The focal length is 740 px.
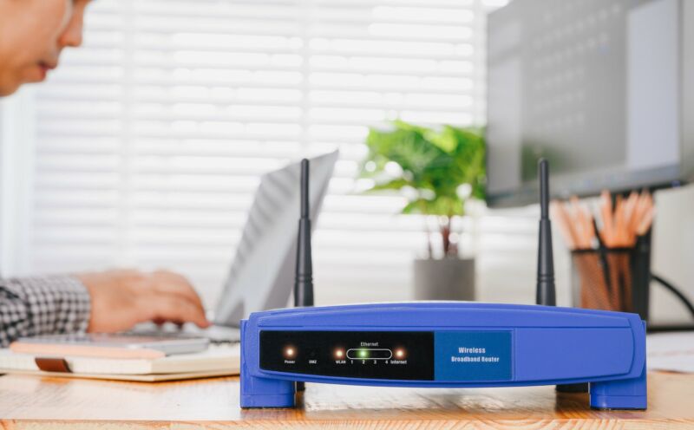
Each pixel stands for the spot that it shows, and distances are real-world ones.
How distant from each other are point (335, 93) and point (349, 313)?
1372mm

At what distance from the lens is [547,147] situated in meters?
1.31

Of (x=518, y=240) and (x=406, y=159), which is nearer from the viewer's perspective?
(x=406, y=159)

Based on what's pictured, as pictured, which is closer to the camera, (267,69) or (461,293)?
(461,293)

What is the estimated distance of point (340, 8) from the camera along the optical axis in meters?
1.84

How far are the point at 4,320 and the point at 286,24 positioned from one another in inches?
43.4

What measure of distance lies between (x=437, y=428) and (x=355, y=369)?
0.21ft

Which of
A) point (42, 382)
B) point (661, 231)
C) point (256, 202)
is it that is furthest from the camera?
point (661, 231)

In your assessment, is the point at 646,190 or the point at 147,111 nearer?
the point at 646,190

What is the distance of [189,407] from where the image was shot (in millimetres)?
501

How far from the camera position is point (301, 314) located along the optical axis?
1.60 feet

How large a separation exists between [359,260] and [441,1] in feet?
2.25

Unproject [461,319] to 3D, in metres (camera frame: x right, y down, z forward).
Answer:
(0.07, 0.07, 0.49)

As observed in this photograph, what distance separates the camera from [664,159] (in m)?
1.04

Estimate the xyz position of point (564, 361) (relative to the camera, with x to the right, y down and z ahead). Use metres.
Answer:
(0.14, 0.10, 0.48)

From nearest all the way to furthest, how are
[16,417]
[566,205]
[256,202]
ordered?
1. [16,417]
2. [256,202]
3. [566,205]

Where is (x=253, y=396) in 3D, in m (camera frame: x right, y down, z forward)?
(-0.06, 0.12, 0.50)

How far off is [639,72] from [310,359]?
2.73 ft

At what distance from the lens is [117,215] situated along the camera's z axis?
1.75 m

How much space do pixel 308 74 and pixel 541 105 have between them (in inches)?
25.9

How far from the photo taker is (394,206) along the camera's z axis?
1795 millimetres

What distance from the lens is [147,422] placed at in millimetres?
449

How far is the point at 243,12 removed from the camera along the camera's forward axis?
1793mm
